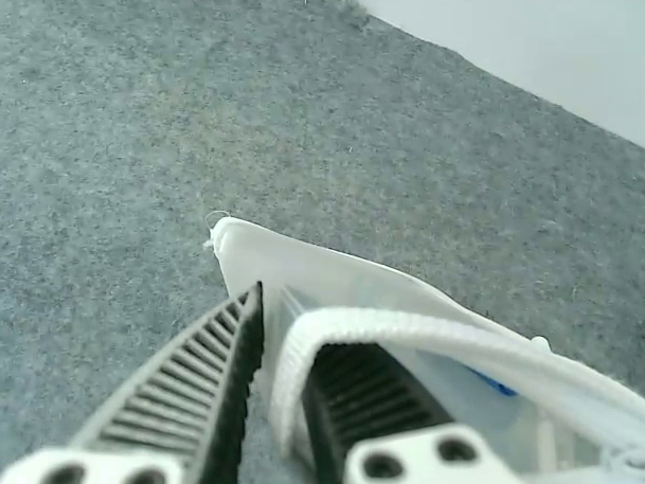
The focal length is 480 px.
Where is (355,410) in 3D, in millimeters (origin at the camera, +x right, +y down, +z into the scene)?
(6, 33, 94)

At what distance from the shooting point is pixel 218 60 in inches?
14.31

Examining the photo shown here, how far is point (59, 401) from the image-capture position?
0.805 ft

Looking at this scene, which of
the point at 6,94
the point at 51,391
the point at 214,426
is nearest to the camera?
the point at 214,426

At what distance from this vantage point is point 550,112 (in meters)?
0.386

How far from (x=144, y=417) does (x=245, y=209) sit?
0.755 feet

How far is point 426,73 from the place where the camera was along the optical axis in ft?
1.265

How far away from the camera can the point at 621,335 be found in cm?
30.7

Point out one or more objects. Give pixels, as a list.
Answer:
- pouch (332, 283)

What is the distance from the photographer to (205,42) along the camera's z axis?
37.0 cm

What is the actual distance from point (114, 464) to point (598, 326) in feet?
1.031

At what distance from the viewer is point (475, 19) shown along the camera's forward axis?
387 millimetres

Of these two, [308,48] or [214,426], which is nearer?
[214,426]

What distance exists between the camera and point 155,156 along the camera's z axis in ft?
1.045

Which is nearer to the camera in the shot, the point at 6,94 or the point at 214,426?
the point at 214,426

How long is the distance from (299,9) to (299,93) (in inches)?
3.59

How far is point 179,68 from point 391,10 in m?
0.183

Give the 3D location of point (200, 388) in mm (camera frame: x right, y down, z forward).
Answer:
(-24, 29, 96)
